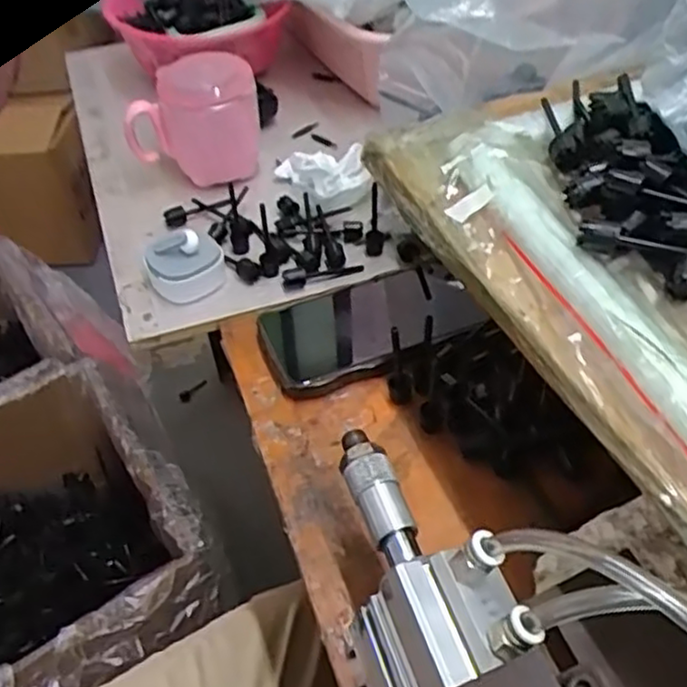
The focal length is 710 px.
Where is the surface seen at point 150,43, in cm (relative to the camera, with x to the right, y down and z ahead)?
(-18.2, -28.4, 67.3)

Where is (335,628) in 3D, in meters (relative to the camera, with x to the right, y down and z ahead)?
(-0.004, 0.145, 0.362)

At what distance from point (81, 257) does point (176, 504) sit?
1055mm

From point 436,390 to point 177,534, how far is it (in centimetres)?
36.2

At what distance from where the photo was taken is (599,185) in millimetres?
333

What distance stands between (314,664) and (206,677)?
77 millimetres

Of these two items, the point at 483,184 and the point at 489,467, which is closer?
the point at 483,184

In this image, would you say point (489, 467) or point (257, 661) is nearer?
point (489, 467)

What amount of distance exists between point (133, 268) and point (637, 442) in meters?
0.40

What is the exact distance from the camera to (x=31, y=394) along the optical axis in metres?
0.81

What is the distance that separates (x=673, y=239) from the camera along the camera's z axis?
30.9cm

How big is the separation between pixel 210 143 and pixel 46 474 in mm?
519

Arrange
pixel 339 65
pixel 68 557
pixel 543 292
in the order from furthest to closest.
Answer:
pixel 68 557 > pixel 339 65 > pixel 543 292

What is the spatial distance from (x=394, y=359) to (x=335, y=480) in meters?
0.09

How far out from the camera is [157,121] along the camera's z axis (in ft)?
1.90

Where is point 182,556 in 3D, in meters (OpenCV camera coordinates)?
(-0.152, 0.201, 0.674)

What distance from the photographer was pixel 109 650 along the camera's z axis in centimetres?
62.7

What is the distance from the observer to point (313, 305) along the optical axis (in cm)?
52.7

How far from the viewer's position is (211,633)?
53.6 cm

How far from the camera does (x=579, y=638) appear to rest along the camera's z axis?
300 millimetres

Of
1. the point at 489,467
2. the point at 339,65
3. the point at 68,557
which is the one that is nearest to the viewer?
the point at 489,467

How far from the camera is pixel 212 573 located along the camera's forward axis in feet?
2.23

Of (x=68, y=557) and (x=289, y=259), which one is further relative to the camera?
(x=68, y=557)
